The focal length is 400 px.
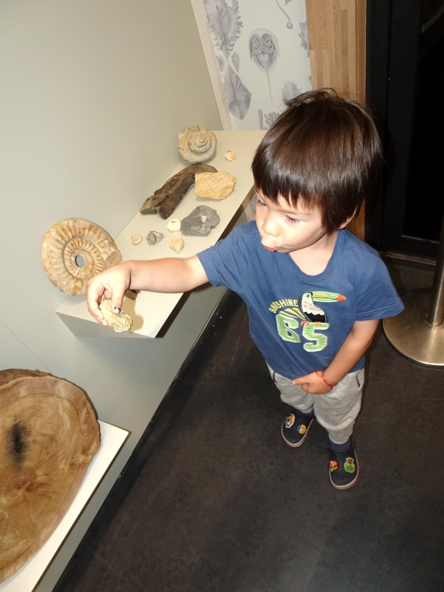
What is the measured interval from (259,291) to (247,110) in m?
1.12

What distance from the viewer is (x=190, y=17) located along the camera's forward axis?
145 centimetres

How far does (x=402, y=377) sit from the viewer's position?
1.59 metres

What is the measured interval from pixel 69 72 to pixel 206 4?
2.29 feet

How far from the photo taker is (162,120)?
55.2 inches

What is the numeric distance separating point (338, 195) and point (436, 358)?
1.20m

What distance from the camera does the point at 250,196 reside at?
175 centimetres

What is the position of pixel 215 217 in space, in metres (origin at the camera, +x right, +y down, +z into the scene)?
(-0.02, -0.25, 1.28)

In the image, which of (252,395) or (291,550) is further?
(252,395)

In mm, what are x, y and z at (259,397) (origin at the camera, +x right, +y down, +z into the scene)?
(160, 429, 1695)

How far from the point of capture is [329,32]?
1.27 metres

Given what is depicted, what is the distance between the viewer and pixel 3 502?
96cm

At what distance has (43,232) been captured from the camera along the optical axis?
1.06 m

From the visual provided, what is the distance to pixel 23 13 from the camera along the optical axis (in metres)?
0.91

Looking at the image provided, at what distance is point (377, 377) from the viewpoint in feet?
5.31

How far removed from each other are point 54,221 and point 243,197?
0.59 meters

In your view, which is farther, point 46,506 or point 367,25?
point 367,25

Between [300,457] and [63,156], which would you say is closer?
[63,156]

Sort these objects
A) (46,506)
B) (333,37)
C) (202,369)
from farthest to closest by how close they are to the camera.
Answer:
(202,369)
(333,37)
(46,506)

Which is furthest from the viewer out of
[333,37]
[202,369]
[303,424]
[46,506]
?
[202,369]

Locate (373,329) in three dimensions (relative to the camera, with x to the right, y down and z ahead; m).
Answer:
(0.35, 0.08, 0.93)

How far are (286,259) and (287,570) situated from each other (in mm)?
1065

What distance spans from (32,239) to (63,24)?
54 cm
